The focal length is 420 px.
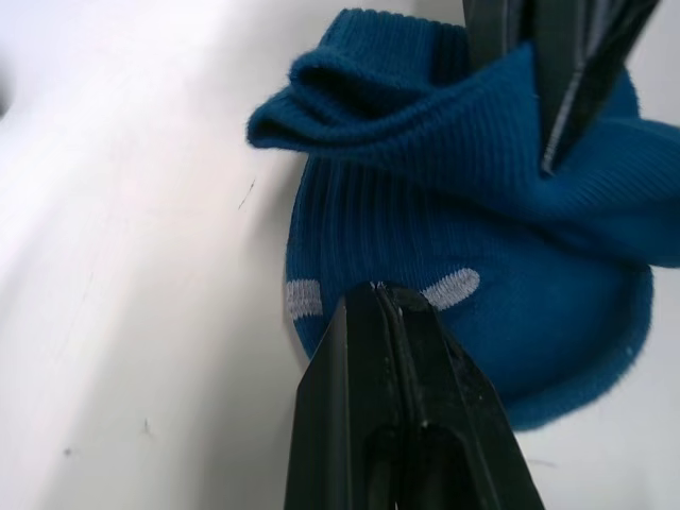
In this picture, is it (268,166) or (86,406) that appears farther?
(268,166)

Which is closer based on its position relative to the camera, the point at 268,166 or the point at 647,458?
the point at 647,458

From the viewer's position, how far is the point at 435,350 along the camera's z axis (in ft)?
0.22

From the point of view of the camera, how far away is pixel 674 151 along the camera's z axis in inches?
2.74

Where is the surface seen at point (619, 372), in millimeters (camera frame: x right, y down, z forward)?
(59, 24, 87)

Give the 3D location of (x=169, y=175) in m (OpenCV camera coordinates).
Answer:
(-0.050, -0.024, 0.124)

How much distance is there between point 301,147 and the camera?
0.221 feet

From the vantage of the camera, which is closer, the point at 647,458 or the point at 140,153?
the point at 647,458

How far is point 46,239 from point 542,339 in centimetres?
13.2

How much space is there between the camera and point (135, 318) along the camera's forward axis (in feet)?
0.35

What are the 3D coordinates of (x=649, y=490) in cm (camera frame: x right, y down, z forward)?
(6.4, 4.8, 8.5)

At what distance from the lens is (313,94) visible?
0.07 m

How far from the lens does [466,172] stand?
0.07 m

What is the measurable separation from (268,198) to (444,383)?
7.6cm

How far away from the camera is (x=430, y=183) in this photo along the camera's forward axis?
0.234 ft

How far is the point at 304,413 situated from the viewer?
6.4 cm

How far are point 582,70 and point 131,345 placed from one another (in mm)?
110

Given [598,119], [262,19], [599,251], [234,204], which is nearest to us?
[598,119]

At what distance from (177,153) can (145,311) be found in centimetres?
5.0

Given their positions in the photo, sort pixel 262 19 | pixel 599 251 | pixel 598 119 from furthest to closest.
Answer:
pixel 262 19, pixel 599 251, pixel 598 119

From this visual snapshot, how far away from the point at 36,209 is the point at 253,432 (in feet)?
0.30

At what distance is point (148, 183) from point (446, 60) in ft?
0.29

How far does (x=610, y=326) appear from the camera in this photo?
0.299ft
